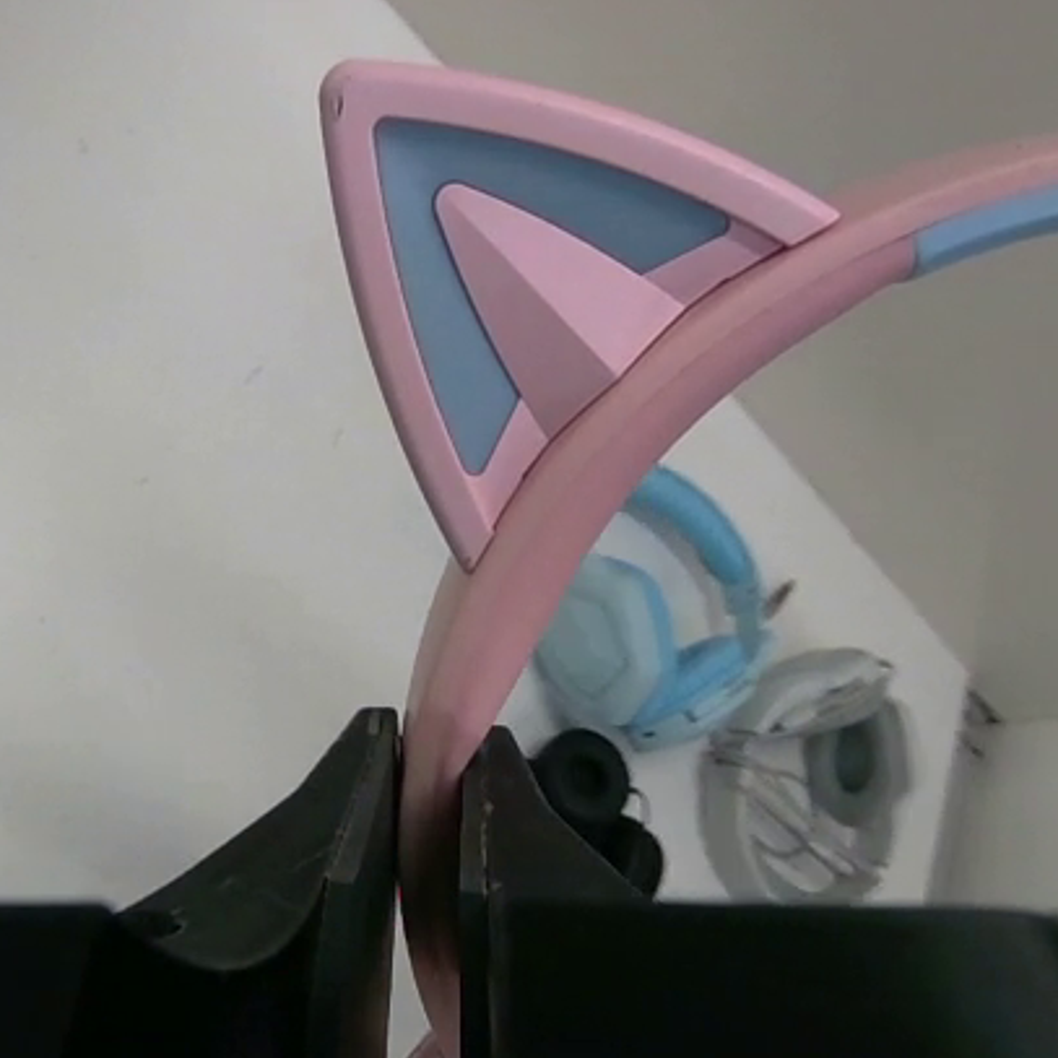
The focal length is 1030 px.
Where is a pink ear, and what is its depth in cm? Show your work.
Position in the image: (531, 232)
Edge pixels: (344, 68), (627, 366)
Span in pixels = √((627 - 344)² + (366 - 68)²) = 411 px
Physical span ≈ 4.3 cm
Distance from the camera = focal length × physical span / span in pixels = 1030 × 4.3 / 411 = 10.8 cm
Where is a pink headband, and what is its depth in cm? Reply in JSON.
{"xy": [617, 354], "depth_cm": 11.5}
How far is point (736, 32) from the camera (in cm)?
65.2
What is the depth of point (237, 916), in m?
0.077
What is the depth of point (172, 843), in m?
0.541
